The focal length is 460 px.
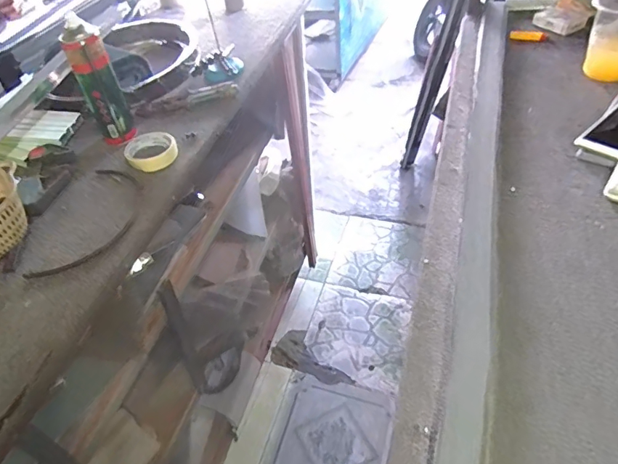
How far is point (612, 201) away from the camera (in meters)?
0.764

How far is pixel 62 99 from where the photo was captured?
874 mm

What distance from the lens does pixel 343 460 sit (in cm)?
140.1

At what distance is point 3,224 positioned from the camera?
0.582 meters

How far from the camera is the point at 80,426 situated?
2.212 feet

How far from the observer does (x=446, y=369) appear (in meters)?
0.591

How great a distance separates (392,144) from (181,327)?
1.777 metres

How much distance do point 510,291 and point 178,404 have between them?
2.444ft

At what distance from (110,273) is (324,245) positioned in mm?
1445

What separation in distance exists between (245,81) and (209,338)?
59.6 centimetres

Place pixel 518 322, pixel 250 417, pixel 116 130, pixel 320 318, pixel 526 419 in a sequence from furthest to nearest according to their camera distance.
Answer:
pixel 320 318, pixel 250 417, pixel 116 130, pixel 518 322, pixel 526 419

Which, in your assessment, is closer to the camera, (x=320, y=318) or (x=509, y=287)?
(x=509, y=287)

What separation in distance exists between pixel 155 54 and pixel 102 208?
23.49 inches

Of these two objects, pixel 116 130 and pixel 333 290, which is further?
pixel 333 290

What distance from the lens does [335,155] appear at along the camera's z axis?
8.334 ft

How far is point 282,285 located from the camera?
5.525 feet

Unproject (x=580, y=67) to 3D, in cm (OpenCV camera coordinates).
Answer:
(53.3, -32.7, 103.8)

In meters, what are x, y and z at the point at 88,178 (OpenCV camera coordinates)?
(-0.389, -0.094, 0.769)

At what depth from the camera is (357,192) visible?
2.304 metres

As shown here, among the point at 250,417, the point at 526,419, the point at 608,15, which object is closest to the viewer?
the point at 526,419

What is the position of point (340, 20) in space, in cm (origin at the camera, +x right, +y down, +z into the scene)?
(15.0, -111.5, 255.7)

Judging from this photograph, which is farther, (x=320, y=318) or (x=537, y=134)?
(x=320, y=318)

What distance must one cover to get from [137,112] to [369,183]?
155.9 cm
